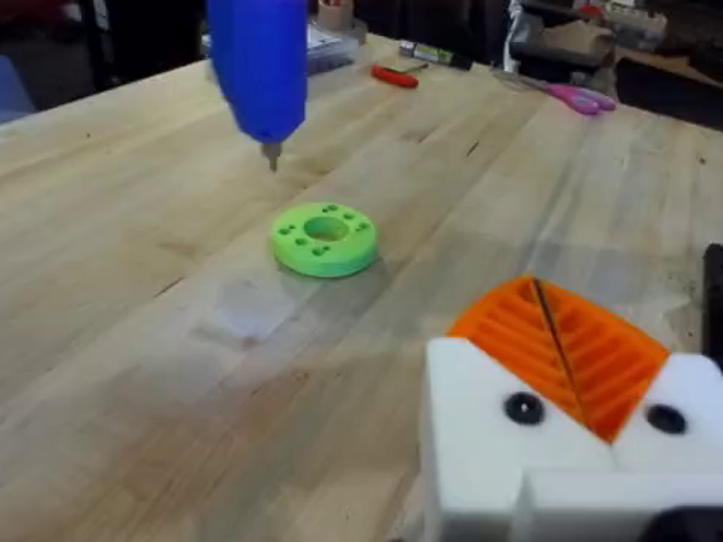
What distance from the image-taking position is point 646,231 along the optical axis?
0.558 meters

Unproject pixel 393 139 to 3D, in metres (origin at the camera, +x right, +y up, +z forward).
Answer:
(0.041, 0.162, 0.674)

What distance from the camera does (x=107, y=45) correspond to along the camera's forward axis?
8.518 ft

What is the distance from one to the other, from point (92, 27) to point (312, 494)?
9.210 feet

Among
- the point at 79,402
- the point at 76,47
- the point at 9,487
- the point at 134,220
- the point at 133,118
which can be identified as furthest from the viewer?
the point at 76,47

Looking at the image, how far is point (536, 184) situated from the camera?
61.8 cm

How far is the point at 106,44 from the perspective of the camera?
8.539 ft

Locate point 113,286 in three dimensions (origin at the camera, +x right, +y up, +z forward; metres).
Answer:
(-0.181, -0.012, 0.419)

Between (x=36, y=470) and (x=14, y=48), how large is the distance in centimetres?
341.1

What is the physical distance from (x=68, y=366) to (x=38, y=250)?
0.132m

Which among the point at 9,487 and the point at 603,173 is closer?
the point at 9,487

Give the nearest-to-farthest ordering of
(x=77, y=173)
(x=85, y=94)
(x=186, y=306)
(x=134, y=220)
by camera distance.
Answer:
(x=186, y=306) → (x=134, y=220) → (x=77, y=173) → (x=85, y=94)

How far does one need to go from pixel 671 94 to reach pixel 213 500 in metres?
1.838

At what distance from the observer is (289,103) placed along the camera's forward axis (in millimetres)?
287

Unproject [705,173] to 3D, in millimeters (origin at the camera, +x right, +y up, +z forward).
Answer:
(451, 127, 688)

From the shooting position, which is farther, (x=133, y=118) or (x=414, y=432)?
(x=133, y=118)

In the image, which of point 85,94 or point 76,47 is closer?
point 85,94

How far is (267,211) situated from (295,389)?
213 mm

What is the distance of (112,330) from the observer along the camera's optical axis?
1.257 feet

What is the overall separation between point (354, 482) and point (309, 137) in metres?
0.445

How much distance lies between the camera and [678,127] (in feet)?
2.680

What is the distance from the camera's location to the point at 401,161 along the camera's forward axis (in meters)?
0.628

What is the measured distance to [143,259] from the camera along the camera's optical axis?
0.446 m
